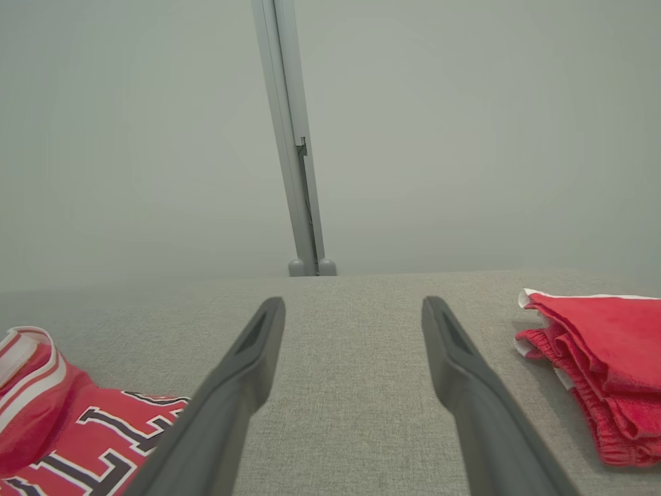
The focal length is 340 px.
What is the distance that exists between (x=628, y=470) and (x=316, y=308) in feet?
0.928

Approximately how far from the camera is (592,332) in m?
0.207

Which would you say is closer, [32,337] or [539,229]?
[32,337]

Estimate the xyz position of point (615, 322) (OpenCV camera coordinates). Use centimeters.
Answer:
(21.6, 5.6, 24.1)

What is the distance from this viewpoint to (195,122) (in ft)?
2.333

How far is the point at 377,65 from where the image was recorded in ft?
2.042

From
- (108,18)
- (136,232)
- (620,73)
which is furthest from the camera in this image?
(136,232)

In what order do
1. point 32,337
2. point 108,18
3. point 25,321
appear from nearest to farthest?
point 32,337 < point 25,321 < point 108,18

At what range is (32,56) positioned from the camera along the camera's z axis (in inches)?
27.47

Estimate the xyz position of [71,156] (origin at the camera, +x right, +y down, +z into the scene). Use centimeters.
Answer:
(-57.6, -20.2, 77.3)

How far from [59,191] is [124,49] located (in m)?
0.369

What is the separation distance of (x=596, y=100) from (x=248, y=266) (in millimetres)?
776

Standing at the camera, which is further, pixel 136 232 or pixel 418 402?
pixel 136 232

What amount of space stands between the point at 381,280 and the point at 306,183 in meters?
0.391

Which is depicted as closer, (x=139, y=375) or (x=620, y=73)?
(x=139, y=375)

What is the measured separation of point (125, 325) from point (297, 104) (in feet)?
1.623

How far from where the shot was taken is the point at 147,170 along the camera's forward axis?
76.4 centimetres

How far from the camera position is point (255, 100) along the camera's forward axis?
2.240ft

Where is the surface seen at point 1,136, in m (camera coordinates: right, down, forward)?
(-0.736, -0.248, 0.771)

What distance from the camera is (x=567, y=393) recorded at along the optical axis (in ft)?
0.773

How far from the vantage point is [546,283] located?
14.90 inches

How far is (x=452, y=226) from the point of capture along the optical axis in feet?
2.336

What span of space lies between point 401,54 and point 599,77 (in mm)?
345
